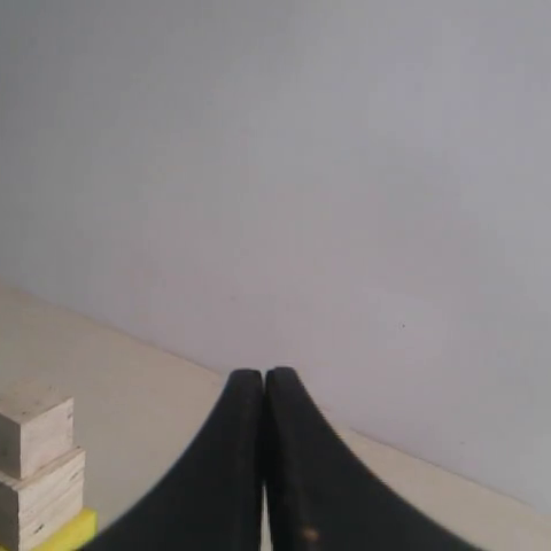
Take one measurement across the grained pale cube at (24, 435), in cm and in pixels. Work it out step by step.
True size ≈ 5.6 cm
Edge pixels: (24, 381), (24, 478)
Size in pixels = 478 - 381 = 97 px
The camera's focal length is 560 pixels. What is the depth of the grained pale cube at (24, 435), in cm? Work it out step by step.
Distance = focal length · true size / size in pixels = 560 · 5.6 / 97 = 32.3 cm
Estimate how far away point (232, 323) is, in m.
0.823
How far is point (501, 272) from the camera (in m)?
0.619
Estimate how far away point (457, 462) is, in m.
0.694
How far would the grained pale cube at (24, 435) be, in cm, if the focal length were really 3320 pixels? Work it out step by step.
Distance = focal length · true size / size in pixels = 3320 · 5.6 / 97 = 191.7 cm
